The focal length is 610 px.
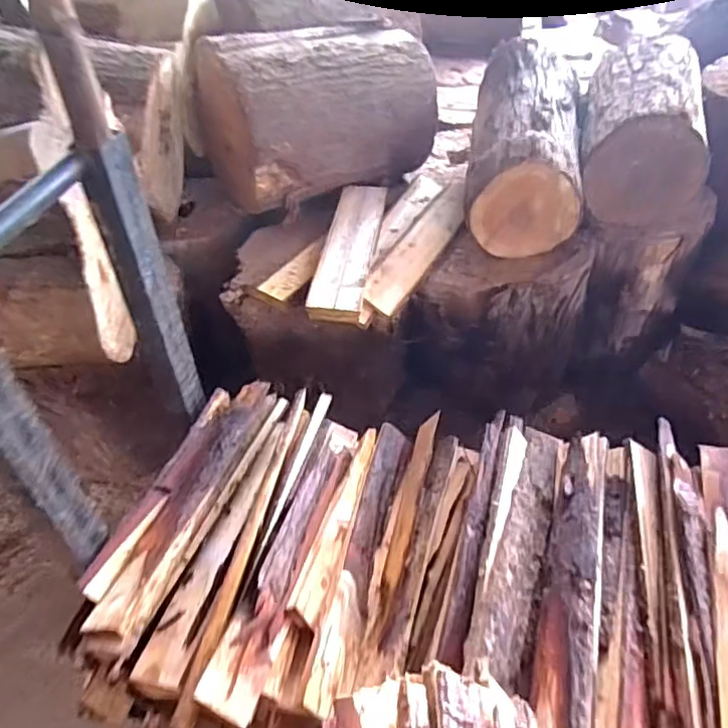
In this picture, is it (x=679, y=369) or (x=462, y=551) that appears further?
(x=679, y=369)

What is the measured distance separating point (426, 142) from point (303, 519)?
1.10 m

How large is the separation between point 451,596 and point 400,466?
0.30 m

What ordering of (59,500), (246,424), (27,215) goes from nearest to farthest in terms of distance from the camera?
(27,215)
(59,500)
(246,424)

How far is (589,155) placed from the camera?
1.40 meters

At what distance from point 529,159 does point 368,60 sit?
1.641ft

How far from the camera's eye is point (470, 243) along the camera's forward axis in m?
1.51

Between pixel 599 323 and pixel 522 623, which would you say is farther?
pixel 599 323

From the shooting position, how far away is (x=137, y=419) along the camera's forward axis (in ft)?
4.67

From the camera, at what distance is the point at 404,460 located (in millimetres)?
1106

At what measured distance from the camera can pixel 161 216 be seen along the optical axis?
4.981ft

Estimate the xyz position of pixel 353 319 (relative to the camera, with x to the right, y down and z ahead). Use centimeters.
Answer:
(-2.2, -9.2, 125.1)

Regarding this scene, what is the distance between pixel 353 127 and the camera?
1482 mm

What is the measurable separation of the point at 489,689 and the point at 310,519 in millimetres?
416

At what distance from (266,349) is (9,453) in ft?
2.43

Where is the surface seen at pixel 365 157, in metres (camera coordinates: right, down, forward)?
(0.004, -0.527, 1.548)

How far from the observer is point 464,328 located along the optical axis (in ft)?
4.83

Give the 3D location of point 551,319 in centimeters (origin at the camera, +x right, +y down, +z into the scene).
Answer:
(45.3, -10.8, 146.9)

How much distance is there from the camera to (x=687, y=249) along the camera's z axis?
1.51 m

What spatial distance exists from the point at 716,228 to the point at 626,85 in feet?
1.55

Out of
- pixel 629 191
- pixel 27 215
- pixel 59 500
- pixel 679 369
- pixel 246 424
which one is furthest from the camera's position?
pixel 679 369

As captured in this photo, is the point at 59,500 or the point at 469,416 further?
the point at 469,416

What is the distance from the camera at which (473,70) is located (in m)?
2.35
